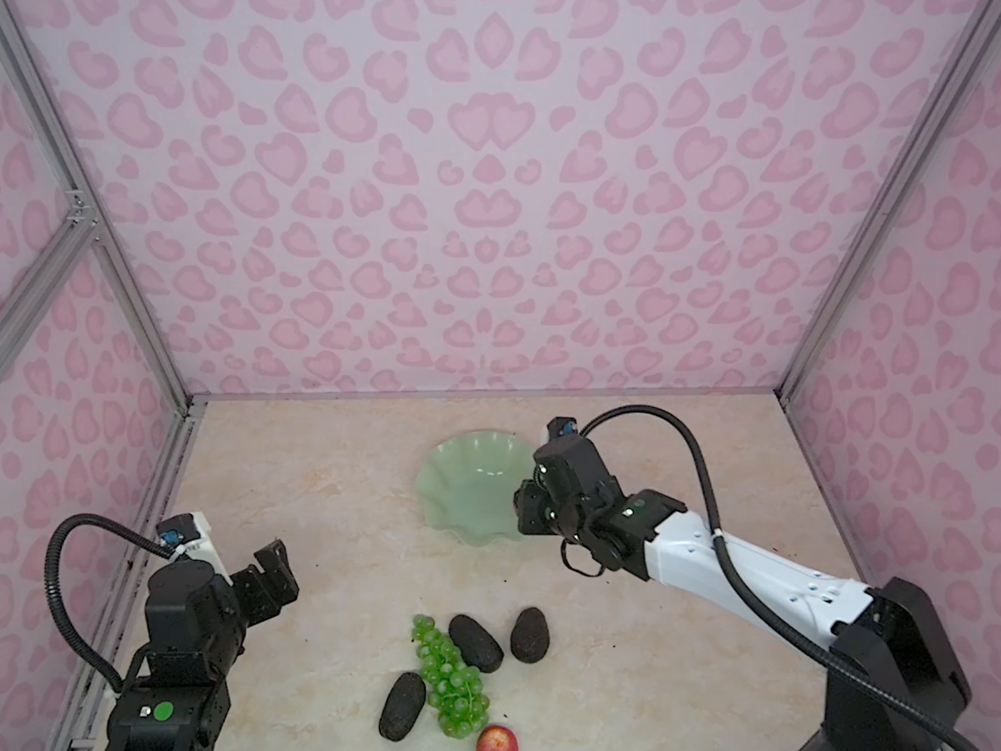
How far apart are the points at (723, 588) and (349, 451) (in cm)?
75.2
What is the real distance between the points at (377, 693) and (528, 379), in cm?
65.3
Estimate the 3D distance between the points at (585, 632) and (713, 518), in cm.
40.7
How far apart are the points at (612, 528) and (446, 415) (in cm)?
62.9
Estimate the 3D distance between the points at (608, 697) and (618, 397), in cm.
58.8
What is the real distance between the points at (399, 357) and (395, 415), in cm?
11.0
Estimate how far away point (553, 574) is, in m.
0.991
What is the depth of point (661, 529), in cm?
60.0
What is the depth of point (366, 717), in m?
0.852
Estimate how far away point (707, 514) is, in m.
0.591
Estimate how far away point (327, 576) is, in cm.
99.4
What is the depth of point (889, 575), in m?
1.006
